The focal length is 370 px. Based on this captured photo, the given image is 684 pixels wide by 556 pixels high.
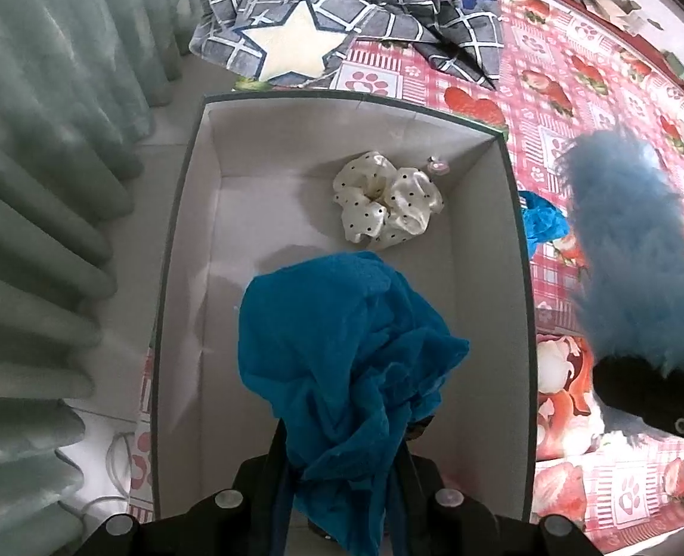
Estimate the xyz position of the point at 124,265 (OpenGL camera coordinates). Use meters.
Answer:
(-0.538, 0.050, -0.797)

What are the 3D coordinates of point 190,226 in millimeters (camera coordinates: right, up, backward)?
(-90, 33, -206)

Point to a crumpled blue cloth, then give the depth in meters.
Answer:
(346,360), 0.079 meters

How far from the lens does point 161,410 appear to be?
15.2cm

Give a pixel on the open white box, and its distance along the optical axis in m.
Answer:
(203, 217), 0.237 m

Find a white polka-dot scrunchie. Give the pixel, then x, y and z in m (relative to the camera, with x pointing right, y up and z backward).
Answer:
(386, 205), at (0.032, 0.053, -0.261)

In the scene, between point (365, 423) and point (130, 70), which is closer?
point (365, 423)

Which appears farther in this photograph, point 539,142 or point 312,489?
point 539,142

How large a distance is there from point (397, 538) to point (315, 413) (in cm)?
3.6

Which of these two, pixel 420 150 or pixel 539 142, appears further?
pixel 539 142

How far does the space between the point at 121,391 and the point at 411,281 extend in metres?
0.754

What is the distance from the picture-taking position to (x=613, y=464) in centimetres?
27.0

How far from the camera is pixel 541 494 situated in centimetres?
25.0

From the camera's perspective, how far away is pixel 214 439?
0.753ft

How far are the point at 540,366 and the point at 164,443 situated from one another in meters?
0.234

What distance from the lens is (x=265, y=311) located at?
3.22 inches

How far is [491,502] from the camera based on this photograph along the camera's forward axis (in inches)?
7.57

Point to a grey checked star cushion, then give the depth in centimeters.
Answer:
(299, 32), 32.2 centimeters

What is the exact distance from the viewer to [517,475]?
0.565 feet

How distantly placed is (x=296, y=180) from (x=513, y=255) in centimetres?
17.9

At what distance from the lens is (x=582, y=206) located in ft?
0.360
